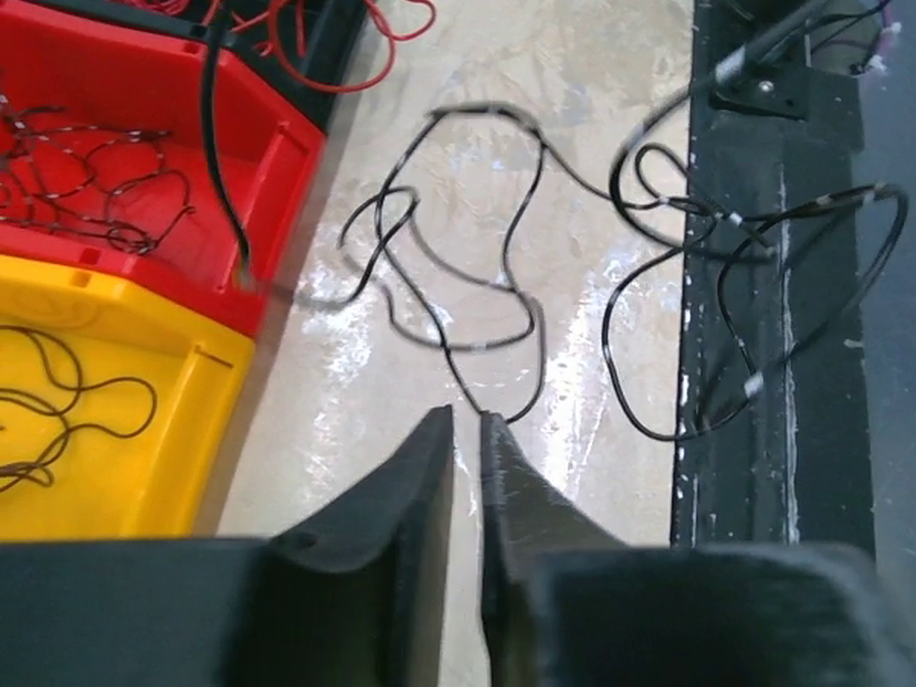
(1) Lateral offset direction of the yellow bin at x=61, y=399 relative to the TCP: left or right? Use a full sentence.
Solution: The yellow bin at x=61, y=399 is positioned to the gripper's left.
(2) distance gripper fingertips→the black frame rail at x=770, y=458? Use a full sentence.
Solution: Measured from the fingertips, the black frame rail at x=770, y=458 is 24 cm away.
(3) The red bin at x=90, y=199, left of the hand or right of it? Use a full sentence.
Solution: Compared with the jaws, the red bin at x=90, y=199 is off to the left.
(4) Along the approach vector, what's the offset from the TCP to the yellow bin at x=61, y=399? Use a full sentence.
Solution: The fingertips would draw level with the yellow bin at x=61, y=399 after a forward move of 8 cm.
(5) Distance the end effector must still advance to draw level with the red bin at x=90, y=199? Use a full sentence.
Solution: Looking down the gripper's axis, the fingertips are behind the red bin at x=90, y=199 by 19 cm.
